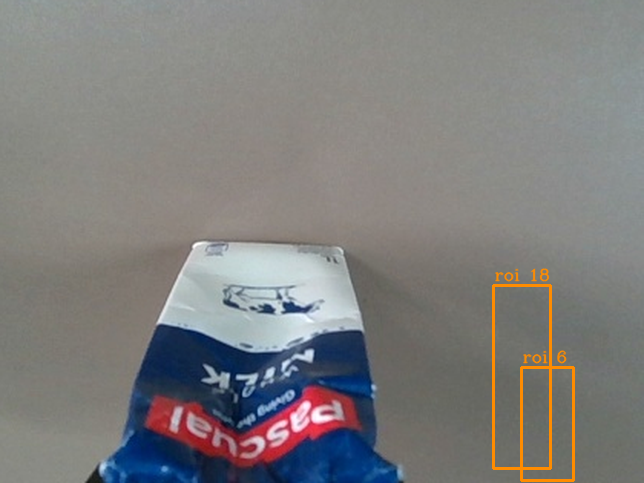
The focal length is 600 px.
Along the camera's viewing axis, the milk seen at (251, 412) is 15.1 cm out.
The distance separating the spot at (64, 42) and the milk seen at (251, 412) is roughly 20.1 cm.
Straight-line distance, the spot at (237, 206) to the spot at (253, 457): 16.3 cm.
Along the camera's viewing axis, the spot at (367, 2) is 26.7 cm out.
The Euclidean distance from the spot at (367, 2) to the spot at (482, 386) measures 19.6 cm.
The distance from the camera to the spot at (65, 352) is 29.7 cm.
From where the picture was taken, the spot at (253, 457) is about 13.8 cm away.
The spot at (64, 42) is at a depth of 26.4 cm.
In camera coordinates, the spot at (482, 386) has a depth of 31.1 cm.
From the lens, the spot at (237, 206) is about 28.4 cm away.
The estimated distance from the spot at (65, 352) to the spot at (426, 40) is 23.3 cm.
